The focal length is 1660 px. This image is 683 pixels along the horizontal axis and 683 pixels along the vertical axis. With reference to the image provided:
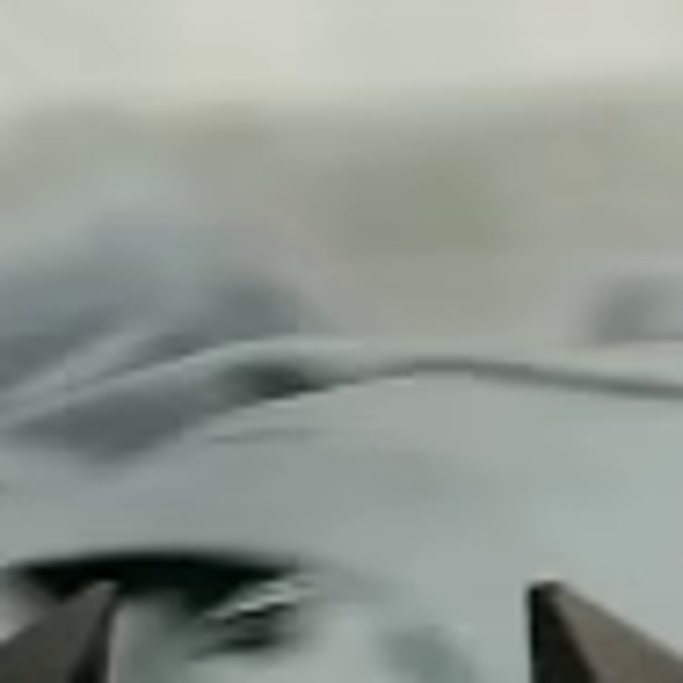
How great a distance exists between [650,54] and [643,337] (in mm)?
69

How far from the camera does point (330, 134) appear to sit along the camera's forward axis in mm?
390

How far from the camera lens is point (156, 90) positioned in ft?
1.264

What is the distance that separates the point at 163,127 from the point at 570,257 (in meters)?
0.100

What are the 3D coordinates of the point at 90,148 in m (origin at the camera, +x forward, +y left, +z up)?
(0.381, 0.058, 0.044)

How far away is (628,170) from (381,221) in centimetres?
6.1

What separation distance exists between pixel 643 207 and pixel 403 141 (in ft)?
0.195

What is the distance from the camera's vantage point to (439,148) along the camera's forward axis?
393mm

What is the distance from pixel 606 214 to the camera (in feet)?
1.299

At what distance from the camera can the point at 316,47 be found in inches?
15.44

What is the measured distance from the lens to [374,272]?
15.23 inches

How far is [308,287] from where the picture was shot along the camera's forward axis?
0.384m

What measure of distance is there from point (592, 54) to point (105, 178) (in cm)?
12.0

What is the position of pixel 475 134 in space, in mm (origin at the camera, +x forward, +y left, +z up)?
(394, -32, 49)

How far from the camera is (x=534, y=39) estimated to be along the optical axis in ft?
1.306

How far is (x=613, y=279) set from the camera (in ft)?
1.293

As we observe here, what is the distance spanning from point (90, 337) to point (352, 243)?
0.064 metres

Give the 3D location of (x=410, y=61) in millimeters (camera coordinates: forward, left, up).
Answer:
(395, -16, 67)
